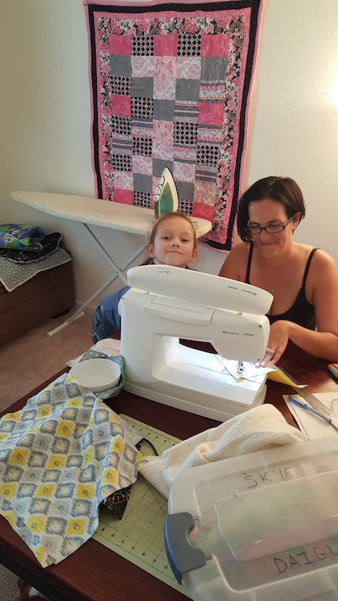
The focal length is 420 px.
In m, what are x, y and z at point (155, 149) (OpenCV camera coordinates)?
(-0.07, -0.86, 2.38)

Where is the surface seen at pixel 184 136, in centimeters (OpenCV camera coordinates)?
(8, -89, 227)

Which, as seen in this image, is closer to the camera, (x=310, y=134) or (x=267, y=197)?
(x=267, y=197)

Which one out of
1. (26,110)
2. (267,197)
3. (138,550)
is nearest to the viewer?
(138,550)

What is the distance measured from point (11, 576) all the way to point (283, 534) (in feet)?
4.29

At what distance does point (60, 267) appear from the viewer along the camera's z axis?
9.73 ft

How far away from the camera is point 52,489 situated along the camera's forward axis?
2.61 ft

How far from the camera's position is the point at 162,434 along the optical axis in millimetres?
960

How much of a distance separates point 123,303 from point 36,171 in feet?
7.37

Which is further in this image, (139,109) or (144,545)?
(139,109)

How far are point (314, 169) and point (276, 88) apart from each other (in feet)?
1.37

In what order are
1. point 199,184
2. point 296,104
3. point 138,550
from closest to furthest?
point 138,550
point 296,104
point 199,184

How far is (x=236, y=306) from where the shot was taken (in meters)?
0.94

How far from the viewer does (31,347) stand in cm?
273

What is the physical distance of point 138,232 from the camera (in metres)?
2.14

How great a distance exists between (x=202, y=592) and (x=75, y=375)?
24.8 inches

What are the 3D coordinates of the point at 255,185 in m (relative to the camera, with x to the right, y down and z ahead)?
(0.29, -0.39, 1.41)

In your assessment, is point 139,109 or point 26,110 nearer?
point 139,109

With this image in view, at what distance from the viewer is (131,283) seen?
105 cm

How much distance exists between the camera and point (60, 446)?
875 millimetres

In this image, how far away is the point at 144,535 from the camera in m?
0.74

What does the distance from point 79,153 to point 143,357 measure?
6.68ft

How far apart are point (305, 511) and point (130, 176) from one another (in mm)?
2231
